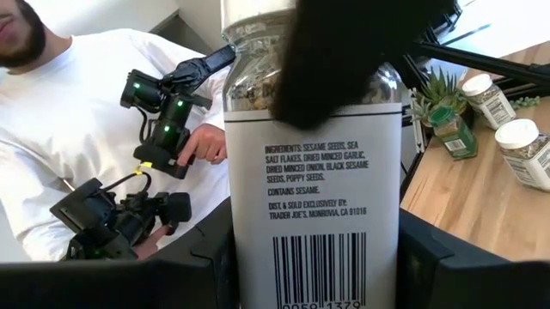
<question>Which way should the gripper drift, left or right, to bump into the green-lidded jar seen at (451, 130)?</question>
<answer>right</answer>
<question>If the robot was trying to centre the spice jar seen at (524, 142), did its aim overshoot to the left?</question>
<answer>yes</answer>
